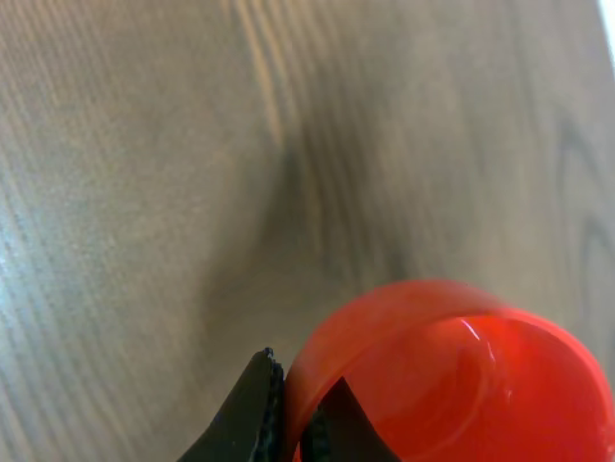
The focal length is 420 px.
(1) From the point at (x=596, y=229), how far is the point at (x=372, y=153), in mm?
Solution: 242 millimeters.
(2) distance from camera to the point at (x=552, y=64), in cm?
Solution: 33.8 centimeters.
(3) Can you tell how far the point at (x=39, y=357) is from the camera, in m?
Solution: 0.177 meters.
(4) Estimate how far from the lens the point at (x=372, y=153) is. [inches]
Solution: 10.1 inches.
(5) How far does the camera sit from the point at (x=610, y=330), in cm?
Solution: 37.7 centimeters.
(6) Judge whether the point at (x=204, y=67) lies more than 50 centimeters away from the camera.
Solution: No.
